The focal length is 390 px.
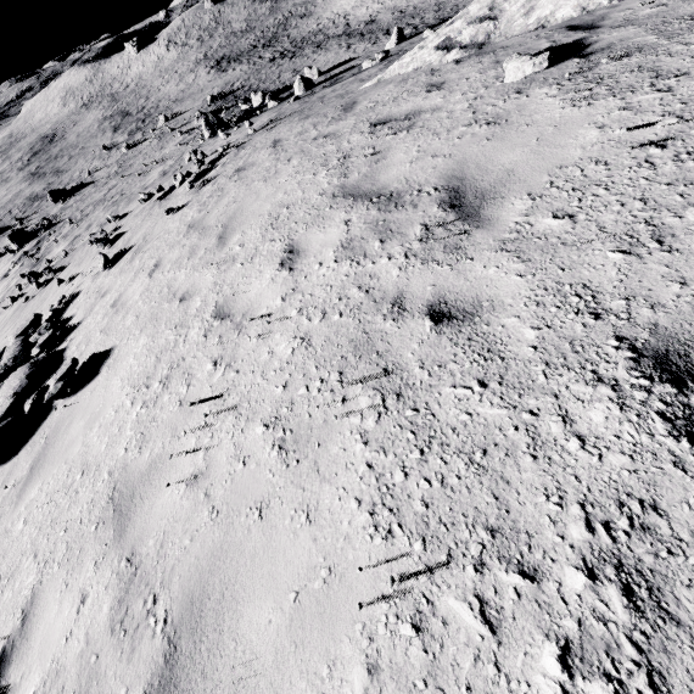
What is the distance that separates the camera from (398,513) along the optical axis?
2.06 meters

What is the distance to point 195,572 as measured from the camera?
2.49 m

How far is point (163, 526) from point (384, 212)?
138 inches

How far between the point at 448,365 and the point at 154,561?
2450 mm

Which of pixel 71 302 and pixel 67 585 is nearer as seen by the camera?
pixel 67 585

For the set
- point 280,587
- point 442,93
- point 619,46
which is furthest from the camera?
point 442,93

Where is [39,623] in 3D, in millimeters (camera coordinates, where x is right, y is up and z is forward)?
(-2400, -2154, 3026)

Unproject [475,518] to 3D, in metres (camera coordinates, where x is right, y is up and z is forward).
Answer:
(0.60, -0.80, 1.88)

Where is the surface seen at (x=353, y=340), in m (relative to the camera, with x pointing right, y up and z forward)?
(0.05, 0.06, 3.07)

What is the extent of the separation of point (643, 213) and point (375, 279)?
1895 mm

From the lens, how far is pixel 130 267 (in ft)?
28.1

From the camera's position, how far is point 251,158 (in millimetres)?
9017

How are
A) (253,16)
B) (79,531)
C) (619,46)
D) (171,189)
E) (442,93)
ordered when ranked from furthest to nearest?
(253,16) > (171,189) > (442,93) > (619,46) > (79,531)

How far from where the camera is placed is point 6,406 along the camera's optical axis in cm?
609

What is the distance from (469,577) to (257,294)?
3426mm

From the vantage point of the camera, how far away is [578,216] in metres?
2.78

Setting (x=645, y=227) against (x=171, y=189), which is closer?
(x=645, y=227)

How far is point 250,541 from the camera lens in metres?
2.40

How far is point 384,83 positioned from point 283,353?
7.70m

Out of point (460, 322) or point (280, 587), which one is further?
point (460, 322)

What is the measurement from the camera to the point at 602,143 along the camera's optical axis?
316 centimetres

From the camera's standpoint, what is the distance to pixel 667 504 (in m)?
1.60

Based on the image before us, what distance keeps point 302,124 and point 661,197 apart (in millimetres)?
8225
